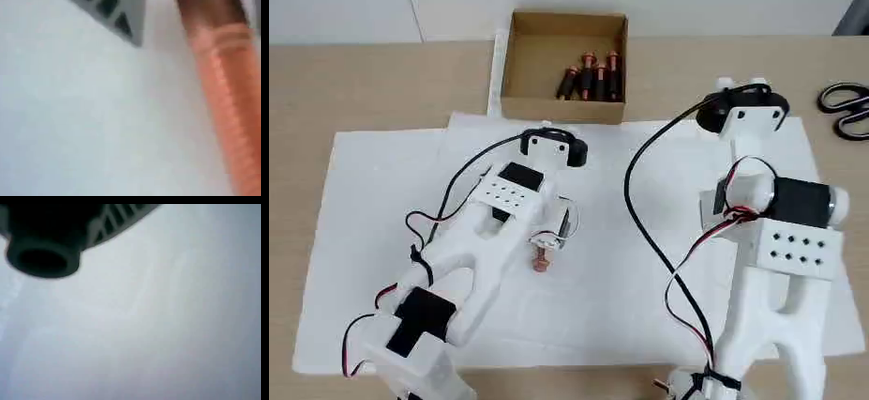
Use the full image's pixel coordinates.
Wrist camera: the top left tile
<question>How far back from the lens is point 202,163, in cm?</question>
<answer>13.7cm or so.</answer>
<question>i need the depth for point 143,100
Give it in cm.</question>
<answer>About 12.3cm from the camera.</answer>
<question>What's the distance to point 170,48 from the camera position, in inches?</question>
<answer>I'd say 4.5in.</answer>
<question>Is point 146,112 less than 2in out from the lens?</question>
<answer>Nope</answer>
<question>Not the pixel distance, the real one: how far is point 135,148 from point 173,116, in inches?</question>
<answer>They're about 0.9in apart.</answer>
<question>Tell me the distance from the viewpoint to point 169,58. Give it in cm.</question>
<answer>The camera is 11.5cm from point 169,58.</answer>
